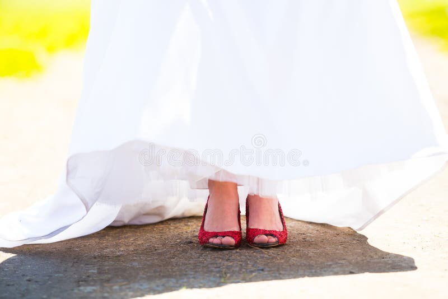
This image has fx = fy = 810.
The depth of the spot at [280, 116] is 5.0 ft.
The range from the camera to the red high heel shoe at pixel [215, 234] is 5.3 ft.
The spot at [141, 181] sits 5.2 ft from the camera.
